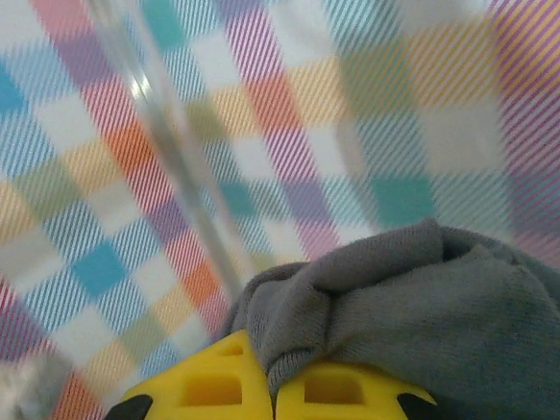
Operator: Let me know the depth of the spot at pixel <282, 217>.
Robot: Approx. 72.4 cm.
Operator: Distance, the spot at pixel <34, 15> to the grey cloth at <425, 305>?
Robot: Approx. 77.4 cm.
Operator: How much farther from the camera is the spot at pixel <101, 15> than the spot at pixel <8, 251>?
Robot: Approx. 9.7 cm.
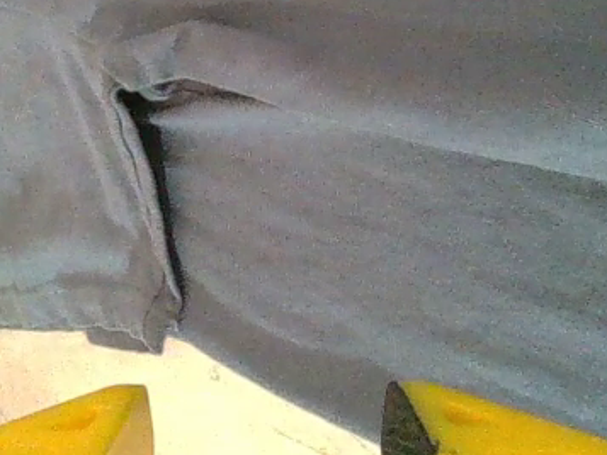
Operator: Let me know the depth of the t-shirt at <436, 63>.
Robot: Approx. 18.3 cm.
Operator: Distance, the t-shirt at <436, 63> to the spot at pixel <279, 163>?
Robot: Approx. 6.5 cm.
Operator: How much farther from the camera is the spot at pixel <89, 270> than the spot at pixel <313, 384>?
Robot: Approx. 6.5 cm.
